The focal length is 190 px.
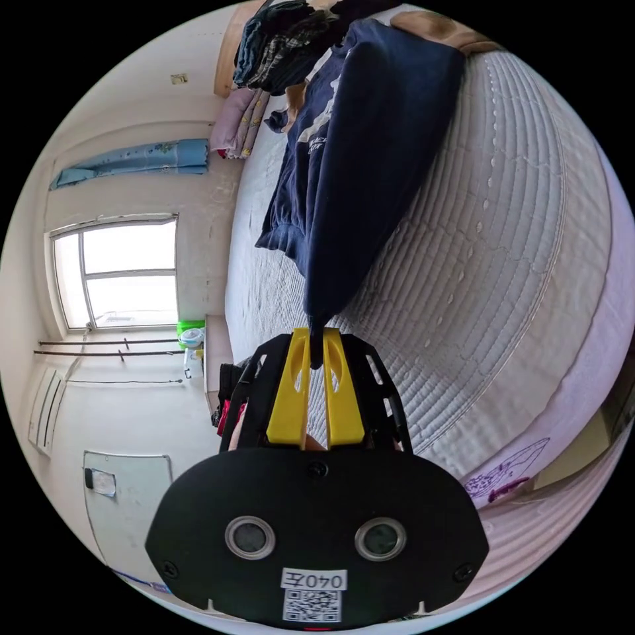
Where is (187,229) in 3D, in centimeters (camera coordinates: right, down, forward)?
(-136.3, -94.1, 145.0)

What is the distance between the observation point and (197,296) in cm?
188.3

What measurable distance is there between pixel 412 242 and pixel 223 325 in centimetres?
217.8

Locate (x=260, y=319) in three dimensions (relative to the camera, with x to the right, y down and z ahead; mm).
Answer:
(-198, -10, 574)

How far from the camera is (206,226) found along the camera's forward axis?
1.52 meters

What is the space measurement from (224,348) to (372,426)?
1868 mm

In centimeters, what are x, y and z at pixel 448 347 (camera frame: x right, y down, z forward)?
(8.8, 1.8, 11.2)

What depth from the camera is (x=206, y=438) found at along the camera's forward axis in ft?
3.85

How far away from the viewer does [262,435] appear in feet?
0.20

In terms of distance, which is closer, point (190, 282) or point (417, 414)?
point (417, 414)

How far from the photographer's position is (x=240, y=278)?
1.01 m

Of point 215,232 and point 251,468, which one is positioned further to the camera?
point 215,232

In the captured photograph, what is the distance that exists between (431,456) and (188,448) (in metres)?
1.76

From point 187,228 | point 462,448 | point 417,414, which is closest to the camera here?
point 462,448

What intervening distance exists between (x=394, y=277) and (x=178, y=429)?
1.90 metres

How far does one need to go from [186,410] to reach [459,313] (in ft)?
6.40

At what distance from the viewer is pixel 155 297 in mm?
1753

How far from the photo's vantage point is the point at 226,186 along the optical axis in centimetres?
138.6

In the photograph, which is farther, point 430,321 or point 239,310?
point 239,310

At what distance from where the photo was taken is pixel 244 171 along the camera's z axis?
1174 mm

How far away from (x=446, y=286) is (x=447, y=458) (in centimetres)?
13.1

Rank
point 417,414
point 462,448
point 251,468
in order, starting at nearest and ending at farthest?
1. point 251,468
2. point 462,448
3. point 417,414

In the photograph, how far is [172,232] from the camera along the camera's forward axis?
1.46 meters
